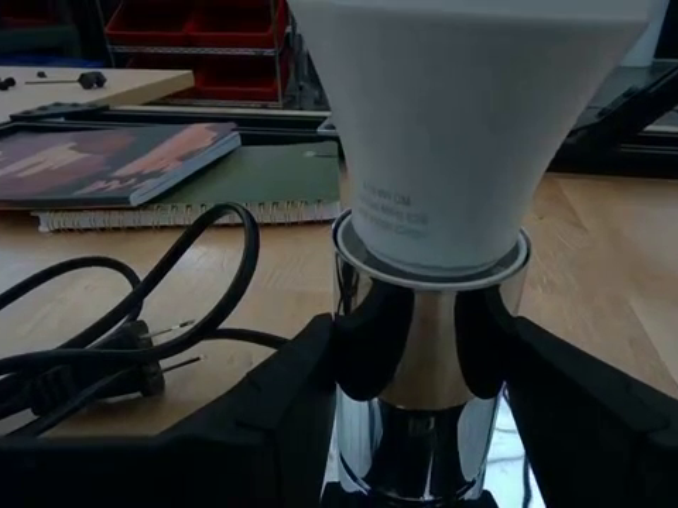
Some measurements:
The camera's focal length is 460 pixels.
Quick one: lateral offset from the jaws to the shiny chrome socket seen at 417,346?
left 3 millimetres
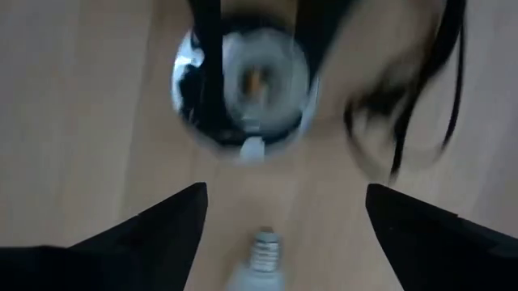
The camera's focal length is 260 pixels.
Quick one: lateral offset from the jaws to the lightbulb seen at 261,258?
left 10 millimetres
